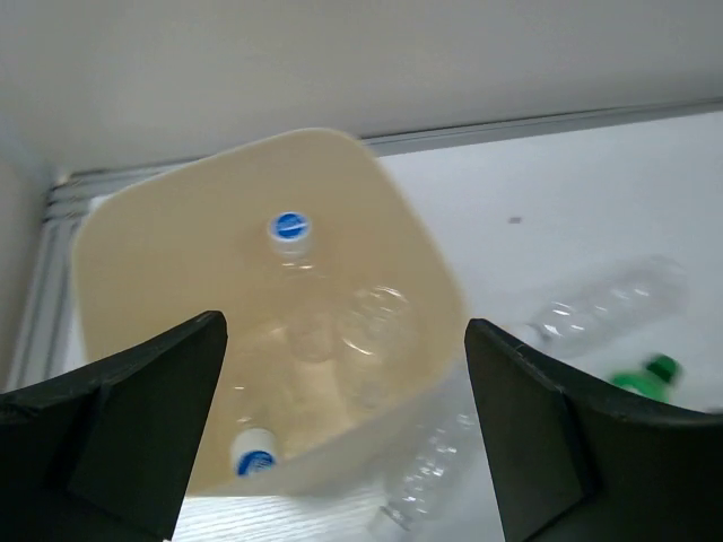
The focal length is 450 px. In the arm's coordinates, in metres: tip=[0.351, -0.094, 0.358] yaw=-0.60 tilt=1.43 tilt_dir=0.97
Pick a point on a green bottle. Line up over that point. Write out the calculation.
Green bottle: pixel (653, 381)
Going straight down, the gripper lands at: (355, 470)
Error right in the picture ≈ 0.304 m
Error up in the picture ≈ 0.080 m
Picture right, in the arm's axes = (cos(yaw), sin(yaw)) = (cos(-0.60), sin(-0.60)) = (0.825, -0.565)
Picture up, in the arm's axes = (-sin(yaw), cos(yaw)) = (0.565, 0.825)
Move = error right × picture right + error up × picture up = 0.304 × (0.825, -0.565) + 0.080 × (0.565, 0.825) = (0.296, -0.106) m
Goal = tip + move = (0.351, -0.094) + (0.296, -0.106) = (0.647, -0.200) m
Distance to move = √(0.296² + (-0.106)²) = 0.314 m
Already lined up (within 0.02 m)? 0.314 ≥ 0.02, so no
